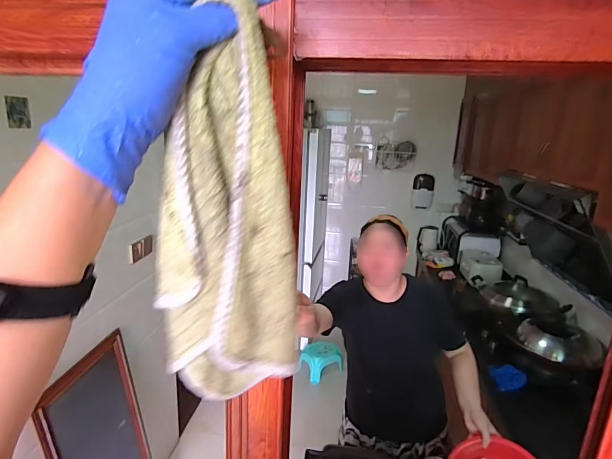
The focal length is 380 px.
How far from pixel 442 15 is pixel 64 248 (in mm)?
318

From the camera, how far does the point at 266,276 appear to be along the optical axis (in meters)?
0.282

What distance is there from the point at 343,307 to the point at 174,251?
4.039 ft

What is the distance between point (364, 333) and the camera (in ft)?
4.762

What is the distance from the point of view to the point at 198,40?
224 mm

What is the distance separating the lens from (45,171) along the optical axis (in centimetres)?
20.5

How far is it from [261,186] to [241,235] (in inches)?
1.41

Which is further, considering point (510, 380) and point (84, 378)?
point (510, 380)

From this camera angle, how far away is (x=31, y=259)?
8.12 inches

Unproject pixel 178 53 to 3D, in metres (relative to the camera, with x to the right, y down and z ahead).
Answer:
(-0.074, -0.101, 0.217)

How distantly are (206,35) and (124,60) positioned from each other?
0.050 metres

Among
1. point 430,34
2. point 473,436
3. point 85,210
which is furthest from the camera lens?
point 473,436

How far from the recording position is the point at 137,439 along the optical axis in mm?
1660

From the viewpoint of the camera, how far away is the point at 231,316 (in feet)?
0.867

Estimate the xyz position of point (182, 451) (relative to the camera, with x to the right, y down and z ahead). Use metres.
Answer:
(-0.722, 1.297, 2.217)

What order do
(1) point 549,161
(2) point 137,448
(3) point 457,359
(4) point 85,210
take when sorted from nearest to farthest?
1. (4) point 85,210
2. (3) point 457,359
3. (2) point 137,448
4. (1) point 549,161

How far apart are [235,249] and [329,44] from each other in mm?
194

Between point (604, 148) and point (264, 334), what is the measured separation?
1714 millimetres

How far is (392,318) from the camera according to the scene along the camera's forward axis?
1.505 m

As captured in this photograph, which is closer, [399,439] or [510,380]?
[399,439]

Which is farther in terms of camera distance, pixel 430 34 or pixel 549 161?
pixel 549 161

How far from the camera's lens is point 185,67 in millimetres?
223

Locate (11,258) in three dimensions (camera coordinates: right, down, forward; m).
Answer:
(-0.159, 0.016, 0.202)
